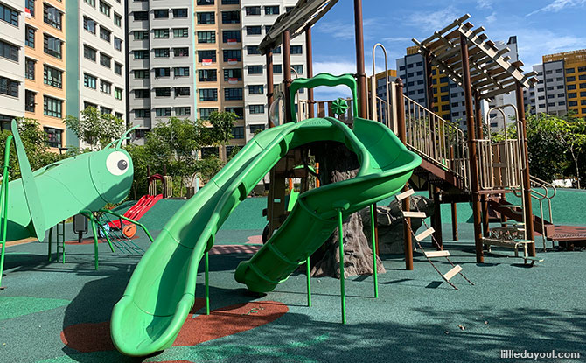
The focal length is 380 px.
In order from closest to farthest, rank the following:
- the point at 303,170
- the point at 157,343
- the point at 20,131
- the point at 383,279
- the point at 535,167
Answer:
the point at 157,343
the point at 383,279
the point at 303,170
the point at 20,131
the point at 535,167

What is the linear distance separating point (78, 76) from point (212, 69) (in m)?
18.3

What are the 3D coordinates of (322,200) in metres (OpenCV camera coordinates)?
(0.43, 0.28, 5.57)

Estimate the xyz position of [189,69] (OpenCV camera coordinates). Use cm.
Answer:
(-1384, -1495, 5119)

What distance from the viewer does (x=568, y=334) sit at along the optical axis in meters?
4.68

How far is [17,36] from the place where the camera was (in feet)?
101

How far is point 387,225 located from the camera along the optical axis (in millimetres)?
11523

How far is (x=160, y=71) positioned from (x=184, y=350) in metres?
52.2

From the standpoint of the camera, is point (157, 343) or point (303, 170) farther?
point (303, 170)

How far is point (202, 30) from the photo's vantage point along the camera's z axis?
52938 mm

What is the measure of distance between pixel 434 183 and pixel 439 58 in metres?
4.07

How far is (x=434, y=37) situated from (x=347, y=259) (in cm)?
702

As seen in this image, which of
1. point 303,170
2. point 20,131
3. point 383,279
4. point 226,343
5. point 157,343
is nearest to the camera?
point 157,343

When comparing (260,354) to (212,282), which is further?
(212,282)

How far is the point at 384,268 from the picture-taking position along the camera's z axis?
8.99 m

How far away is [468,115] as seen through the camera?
962cm

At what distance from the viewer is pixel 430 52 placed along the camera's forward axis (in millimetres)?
11742

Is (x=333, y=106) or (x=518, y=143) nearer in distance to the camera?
(x=333, y=106)

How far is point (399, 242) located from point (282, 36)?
22.5 ft

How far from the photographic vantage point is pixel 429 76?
39.5 ft

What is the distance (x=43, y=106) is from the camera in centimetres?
3375

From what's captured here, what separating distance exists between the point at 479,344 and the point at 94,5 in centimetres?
4848

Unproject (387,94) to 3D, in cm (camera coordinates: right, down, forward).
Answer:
(215, -198, 869)
